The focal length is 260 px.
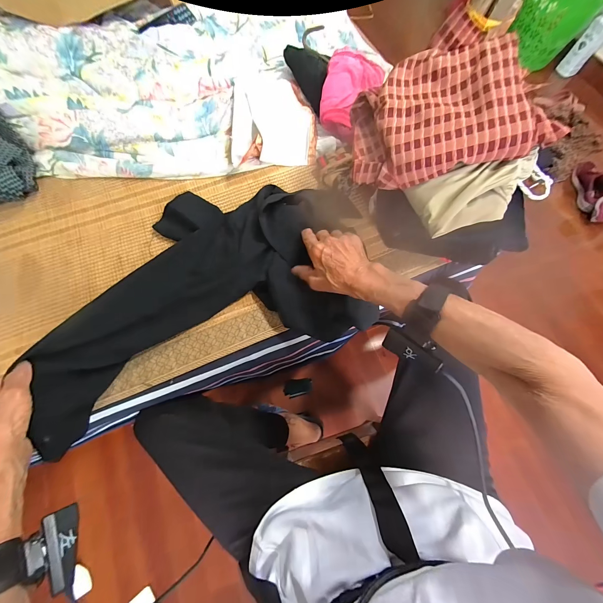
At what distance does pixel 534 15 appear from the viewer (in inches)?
45.01

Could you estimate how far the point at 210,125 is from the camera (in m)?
0.549

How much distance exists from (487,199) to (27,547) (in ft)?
2.146

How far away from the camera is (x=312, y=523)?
1.090 feet

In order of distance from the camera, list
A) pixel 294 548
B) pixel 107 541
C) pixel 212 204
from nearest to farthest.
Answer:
pixel 294 548, pixel 212 204, pixel 107 541

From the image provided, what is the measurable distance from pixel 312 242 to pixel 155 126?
1.452 feet

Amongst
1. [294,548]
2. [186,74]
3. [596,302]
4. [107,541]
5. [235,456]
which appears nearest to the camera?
[294,548]

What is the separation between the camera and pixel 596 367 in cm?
91.1

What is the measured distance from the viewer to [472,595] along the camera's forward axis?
0.577ft

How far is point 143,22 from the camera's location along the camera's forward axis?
610mm

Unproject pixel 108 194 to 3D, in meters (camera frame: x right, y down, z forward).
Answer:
(-0.392, -0.218, 0.537)

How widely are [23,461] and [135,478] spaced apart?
1.899ft

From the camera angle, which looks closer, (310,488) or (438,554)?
(438,554)

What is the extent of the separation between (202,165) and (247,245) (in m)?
0.250

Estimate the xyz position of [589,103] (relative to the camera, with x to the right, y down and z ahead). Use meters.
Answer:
(1.393, -0.954, 1.278)

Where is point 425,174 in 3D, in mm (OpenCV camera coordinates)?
(165, -169, 352)

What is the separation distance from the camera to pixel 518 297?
1.099 metres

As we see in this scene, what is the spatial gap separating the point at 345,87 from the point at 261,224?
0.313m

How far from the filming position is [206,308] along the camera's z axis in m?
0.448

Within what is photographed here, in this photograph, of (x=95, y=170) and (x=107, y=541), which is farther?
(x=107, y=541)

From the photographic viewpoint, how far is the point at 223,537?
39.5 cm

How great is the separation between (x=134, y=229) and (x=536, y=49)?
1.924 m

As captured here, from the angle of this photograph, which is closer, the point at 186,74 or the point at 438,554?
the point at 438,554
